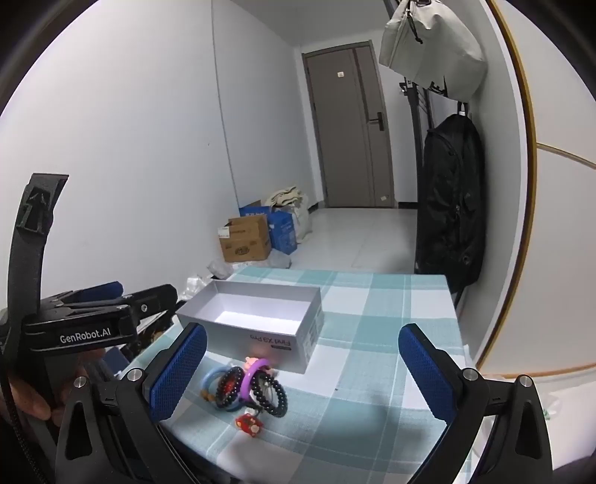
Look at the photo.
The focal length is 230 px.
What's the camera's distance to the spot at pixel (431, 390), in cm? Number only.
6.7
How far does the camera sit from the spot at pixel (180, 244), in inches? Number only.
43.0
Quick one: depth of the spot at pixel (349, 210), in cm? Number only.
254.6
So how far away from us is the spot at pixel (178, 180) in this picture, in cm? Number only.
103.2
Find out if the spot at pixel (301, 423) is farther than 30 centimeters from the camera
no
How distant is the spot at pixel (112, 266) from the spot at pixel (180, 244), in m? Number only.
0.403
